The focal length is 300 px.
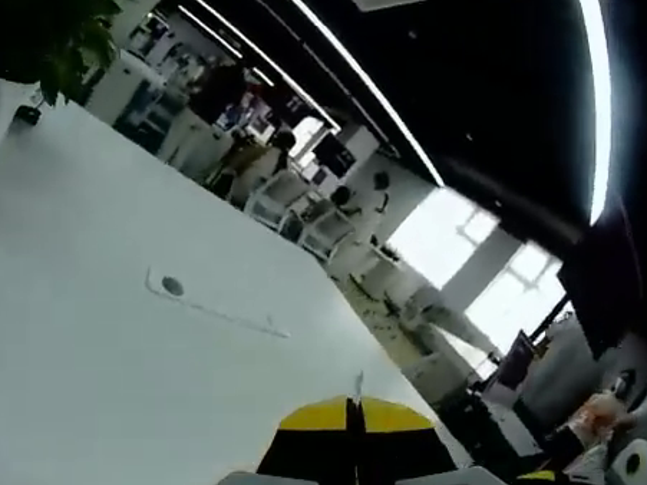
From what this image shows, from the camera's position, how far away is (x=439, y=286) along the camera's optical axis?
4.972 meters

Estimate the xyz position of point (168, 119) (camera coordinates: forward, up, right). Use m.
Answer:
(2.497, 1.185, -1.522)

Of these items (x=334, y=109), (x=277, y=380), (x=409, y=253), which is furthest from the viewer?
(x=334, y=109)

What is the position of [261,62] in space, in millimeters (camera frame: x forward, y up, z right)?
(5368, 3683, -1349)

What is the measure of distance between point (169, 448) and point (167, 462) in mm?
18

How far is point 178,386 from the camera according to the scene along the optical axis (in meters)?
0.299

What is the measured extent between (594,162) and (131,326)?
2.704 m

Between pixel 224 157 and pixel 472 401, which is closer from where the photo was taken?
pixel 472 401

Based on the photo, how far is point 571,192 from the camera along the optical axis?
8.963 ft

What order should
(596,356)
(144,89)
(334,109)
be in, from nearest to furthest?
(596,356) → (144,89) → (334,109)

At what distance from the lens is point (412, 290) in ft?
15.733

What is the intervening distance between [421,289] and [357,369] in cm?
452.4

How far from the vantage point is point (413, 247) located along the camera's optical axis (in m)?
5.526

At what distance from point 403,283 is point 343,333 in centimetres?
423.9

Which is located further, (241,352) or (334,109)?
(334,109)

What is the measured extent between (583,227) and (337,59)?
4.719 m

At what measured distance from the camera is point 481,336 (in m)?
4.199

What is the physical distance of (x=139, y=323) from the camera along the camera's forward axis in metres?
0.332

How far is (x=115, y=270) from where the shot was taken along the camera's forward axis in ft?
1.208

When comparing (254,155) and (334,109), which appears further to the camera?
(334,109)

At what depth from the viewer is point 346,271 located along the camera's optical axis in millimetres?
4712

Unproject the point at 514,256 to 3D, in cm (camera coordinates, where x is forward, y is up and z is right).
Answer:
(442.2, -20.6, 322.4)

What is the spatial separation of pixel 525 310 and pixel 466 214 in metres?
2.115
